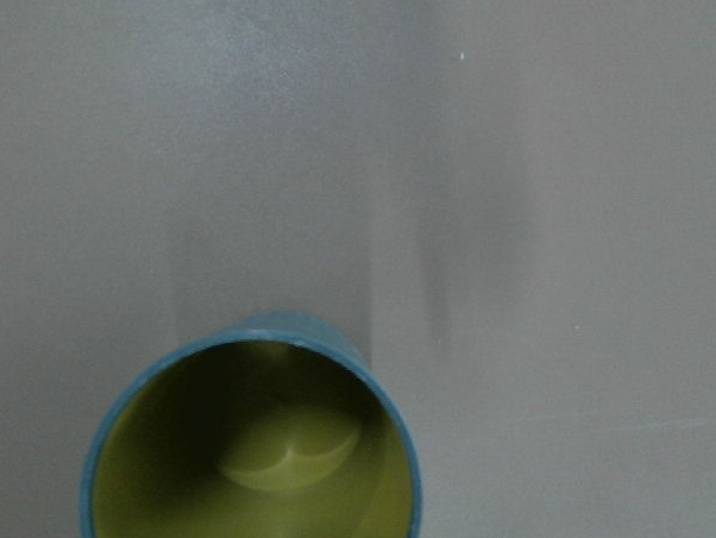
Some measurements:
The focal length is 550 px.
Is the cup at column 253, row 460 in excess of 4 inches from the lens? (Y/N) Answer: Y
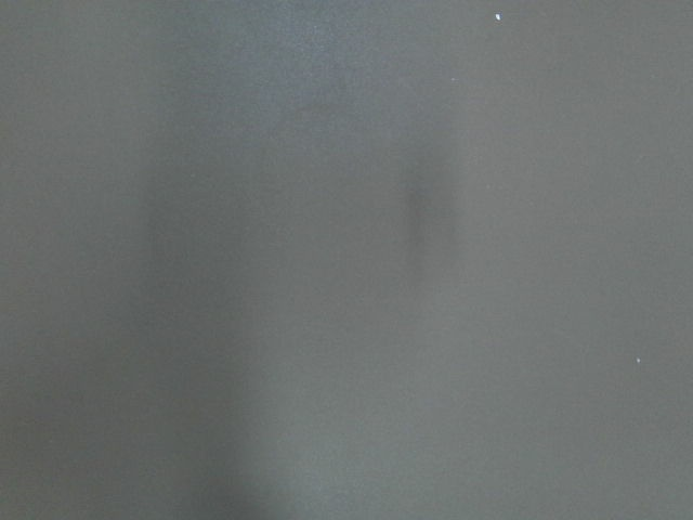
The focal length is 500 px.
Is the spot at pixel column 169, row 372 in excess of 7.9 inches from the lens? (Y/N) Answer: Y
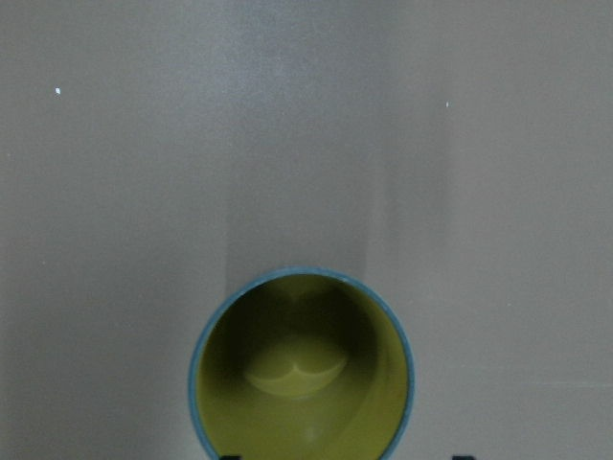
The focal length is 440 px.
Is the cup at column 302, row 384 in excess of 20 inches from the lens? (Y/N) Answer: N
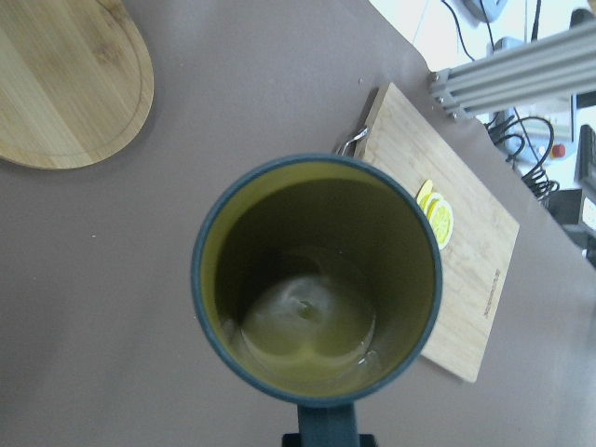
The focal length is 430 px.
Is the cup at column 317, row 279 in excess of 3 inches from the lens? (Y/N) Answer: Y
